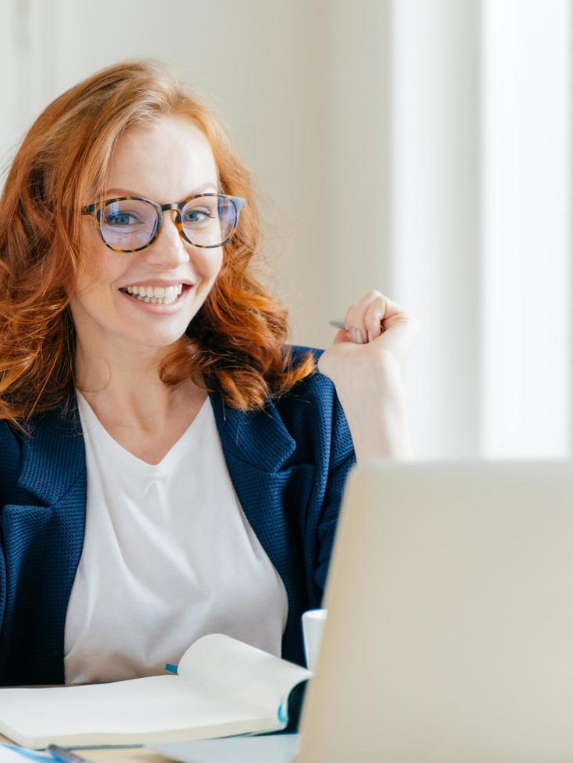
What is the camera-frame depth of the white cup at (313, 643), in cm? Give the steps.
Opposite edges: (320, 608), (307, 669)
Physical size parallel to the image plane ≈ 4.5 cm
Apparent size = √((320 - 307)² + (669 - 608)²) = 62 px
Focal length ≈ 2740 px
Distance from the camera = focal length · physical size / apparent size = 2740 · 4.5 / 62 = 198.9 cm
